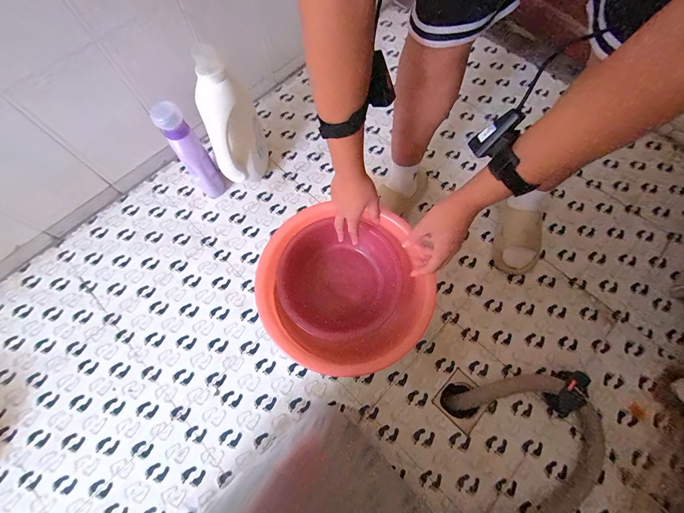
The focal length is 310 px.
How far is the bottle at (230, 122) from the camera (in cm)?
78.5
